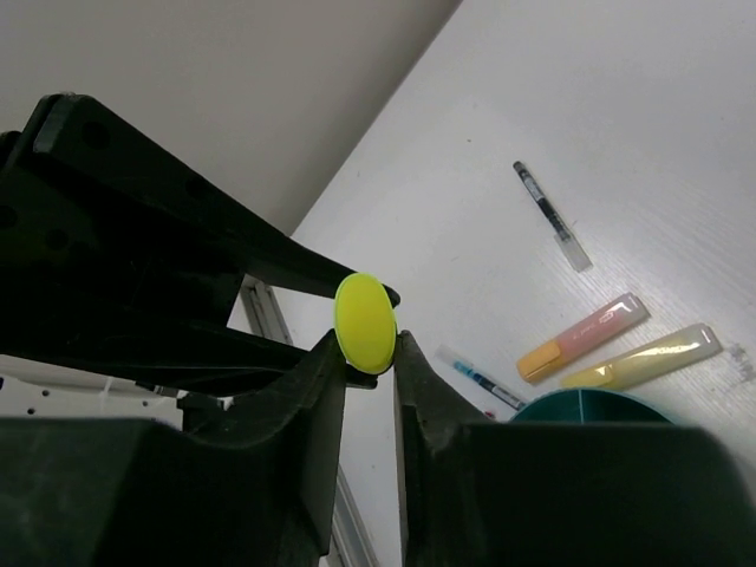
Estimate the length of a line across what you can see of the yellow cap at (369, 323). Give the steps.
Physical size ≈ 1.8 cm
Endpoints: (334, 323), (396, 323)
Size in pixels = 396 - 334 = 62 px
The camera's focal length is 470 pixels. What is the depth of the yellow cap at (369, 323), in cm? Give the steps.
Depth = focal length × physical size / size in pixels = 470 × 1.8 / 62 = 13.6 cm
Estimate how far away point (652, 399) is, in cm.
35.3
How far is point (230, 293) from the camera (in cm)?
20.2
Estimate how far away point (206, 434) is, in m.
0.070
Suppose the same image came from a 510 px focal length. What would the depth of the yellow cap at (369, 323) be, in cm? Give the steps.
Depth = focal length × physical size / size in pixels = 510 × 1.8 / 62 = 14.8 cm
